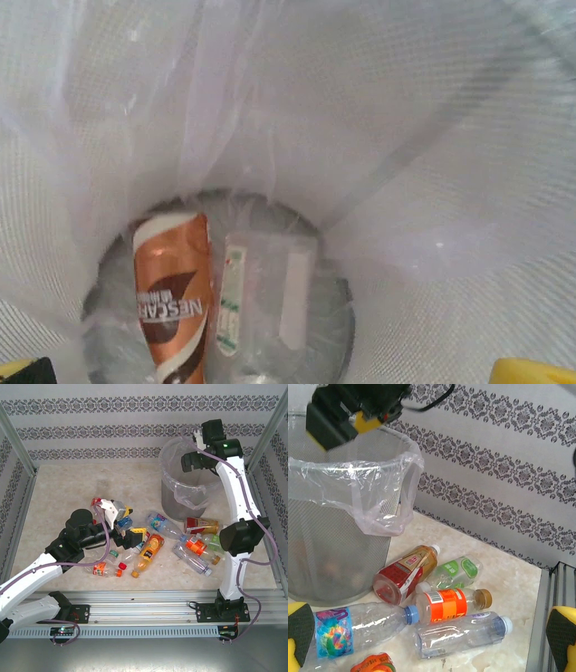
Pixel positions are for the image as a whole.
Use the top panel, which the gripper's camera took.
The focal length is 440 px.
| gripper advance to level with the bin @ column 448, row 109 (centimeters) | 9.3 |
| gripper centering move for the bin @ column 448, row 109 (centimeters; use signs: + is left and up) | -6.6, +3.7 |
| Euclidean distance to the brown-labelled bottle @ column 172, row 333 from fingertips (centimeters) | 23.0 |
